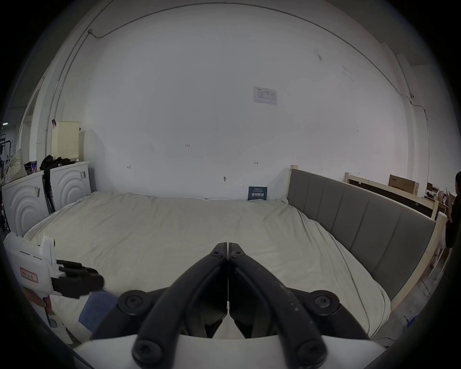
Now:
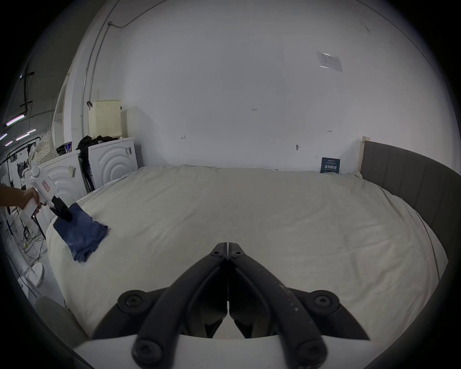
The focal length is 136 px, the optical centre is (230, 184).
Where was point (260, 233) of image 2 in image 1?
[163, 255]
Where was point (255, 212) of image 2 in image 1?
[166, 240]
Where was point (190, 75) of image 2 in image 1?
[138, 108]
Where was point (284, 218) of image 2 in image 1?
[185, 244]
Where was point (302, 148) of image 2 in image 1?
[229, 179]
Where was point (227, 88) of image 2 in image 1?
[167, 124]
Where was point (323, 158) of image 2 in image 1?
[250, 187]
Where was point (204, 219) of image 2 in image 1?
[130, 243]
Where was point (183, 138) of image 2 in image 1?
[129, 167]
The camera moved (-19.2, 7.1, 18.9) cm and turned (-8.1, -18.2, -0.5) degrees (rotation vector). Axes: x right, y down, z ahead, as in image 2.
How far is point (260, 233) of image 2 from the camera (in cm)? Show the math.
Match in image 1: (163, 255)
Lens distortion: too large to triangulate
Estimated depth ≈ 35.9 cm
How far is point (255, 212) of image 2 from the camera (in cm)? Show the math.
Match in image 1: (166, 240)
Lens distortion: too large to triangulate
Estimated depth ≈ 45.7 cm
